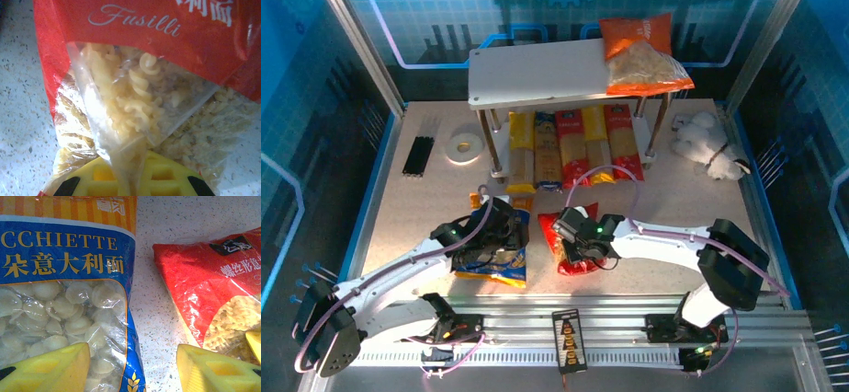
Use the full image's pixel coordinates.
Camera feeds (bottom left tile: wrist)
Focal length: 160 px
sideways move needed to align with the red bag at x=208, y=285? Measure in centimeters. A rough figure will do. Right: 7 centimeters.
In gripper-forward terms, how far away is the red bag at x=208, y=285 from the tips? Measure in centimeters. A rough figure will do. 8 centimeters.
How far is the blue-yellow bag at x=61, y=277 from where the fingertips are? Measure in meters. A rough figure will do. 0.08 meters.
